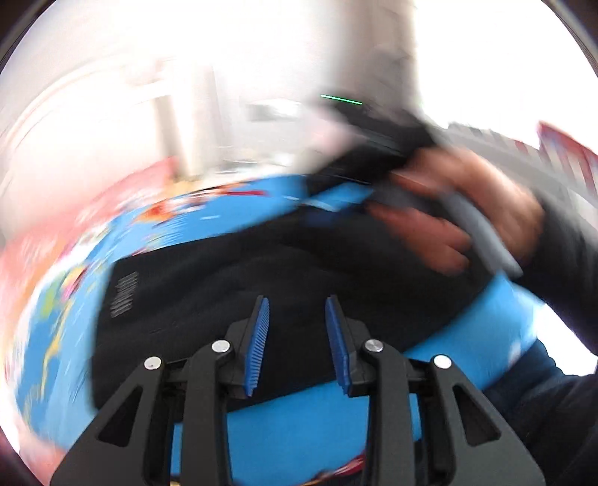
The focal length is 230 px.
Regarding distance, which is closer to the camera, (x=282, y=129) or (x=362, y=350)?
(x=362, y=350)

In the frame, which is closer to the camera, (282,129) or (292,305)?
(292,305)

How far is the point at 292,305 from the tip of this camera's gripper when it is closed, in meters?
0.066

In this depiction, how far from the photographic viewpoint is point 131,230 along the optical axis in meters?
0.409

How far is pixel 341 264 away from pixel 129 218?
1.776ft

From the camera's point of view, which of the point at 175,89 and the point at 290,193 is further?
the point at 175,89

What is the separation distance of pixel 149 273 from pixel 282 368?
0.216m

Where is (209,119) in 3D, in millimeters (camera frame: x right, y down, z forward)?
(-373, -533, 808)

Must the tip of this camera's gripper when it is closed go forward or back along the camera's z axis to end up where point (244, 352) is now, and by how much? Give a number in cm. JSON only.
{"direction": "back", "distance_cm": 5.6}

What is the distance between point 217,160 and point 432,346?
998 mm

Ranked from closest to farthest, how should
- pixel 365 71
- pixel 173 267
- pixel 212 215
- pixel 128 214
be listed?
pixel 173 267 < pixel 212 215 < pixel 128 214 < pixel 365 71

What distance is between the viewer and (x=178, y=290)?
0.227 m

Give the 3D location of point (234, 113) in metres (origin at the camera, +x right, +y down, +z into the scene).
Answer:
(-0.269, -0.555, 0.825)

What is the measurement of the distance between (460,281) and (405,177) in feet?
0.457

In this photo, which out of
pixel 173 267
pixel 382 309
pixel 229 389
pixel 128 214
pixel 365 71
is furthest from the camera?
pixel 365 71

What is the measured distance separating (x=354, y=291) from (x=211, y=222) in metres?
0.279

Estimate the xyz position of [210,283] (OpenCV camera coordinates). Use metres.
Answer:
(-0.093, 0.039, 0.231)

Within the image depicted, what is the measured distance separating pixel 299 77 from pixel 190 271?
0.938 meters

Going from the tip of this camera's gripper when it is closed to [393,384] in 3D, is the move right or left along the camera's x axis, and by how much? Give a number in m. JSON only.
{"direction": "right", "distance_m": 0.028}

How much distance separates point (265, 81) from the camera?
779 mm

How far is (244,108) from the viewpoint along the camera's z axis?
2.697ft

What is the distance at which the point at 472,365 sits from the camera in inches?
5.30

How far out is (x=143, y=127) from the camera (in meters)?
0.693

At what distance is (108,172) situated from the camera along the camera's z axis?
0.727 meters

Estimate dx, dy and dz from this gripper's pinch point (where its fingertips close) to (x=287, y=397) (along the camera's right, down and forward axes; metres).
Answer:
(-0.008, 0.076, 0.014)

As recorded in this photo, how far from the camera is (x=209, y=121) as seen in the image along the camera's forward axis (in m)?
0.814

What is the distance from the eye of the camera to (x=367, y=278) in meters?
0.213
